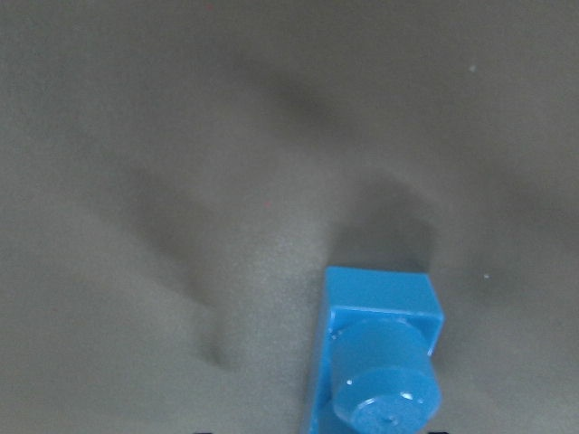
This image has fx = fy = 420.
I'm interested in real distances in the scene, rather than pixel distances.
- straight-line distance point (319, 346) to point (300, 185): 52 millimetres.
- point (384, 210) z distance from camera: 119 millimetres.
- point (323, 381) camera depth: 129 millimetres.
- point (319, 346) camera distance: 131 millimetres.
